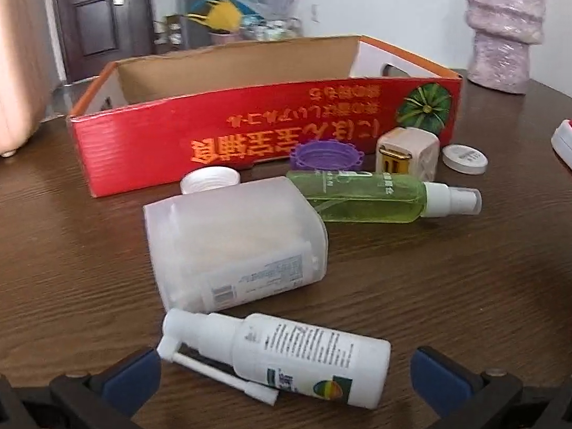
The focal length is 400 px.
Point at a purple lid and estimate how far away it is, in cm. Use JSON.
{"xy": [325, 156], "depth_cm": 28.4}
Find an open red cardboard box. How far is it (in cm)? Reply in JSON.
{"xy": [268, 133], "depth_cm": 29.5}
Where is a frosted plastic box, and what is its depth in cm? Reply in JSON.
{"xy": [230, 244], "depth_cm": 17.0}
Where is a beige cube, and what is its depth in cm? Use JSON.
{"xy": [407, 156], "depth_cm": 25.1}
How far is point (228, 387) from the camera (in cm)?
16.4
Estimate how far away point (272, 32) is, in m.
1.694
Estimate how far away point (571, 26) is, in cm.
51.3
